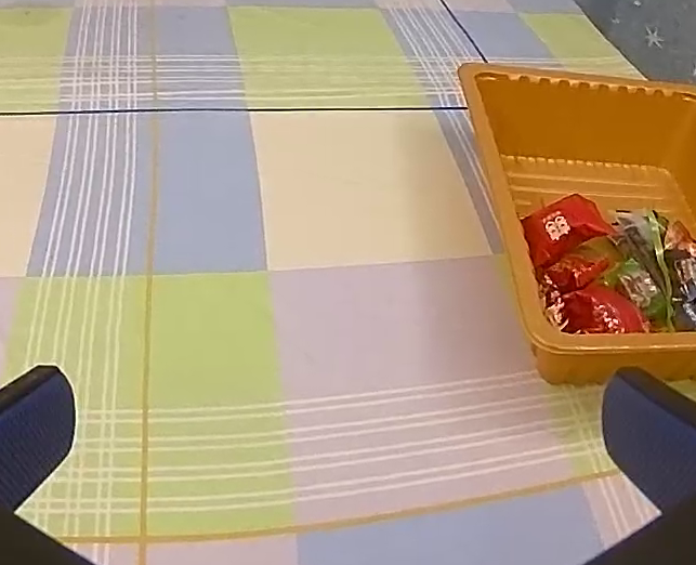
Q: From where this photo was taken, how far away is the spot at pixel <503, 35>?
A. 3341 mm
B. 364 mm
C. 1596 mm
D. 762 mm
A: D
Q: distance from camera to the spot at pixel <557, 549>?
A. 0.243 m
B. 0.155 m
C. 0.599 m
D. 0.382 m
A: D
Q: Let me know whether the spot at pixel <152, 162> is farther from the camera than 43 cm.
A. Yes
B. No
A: A
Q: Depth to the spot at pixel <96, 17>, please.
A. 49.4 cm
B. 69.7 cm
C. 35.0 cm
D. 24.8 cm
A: B
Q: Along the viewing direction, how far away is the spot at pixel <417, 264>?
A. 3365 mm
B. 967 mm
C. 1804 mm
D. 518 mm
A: D
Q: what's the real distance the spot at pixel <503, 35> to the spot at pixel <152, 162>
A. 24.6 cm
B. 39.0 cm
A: B
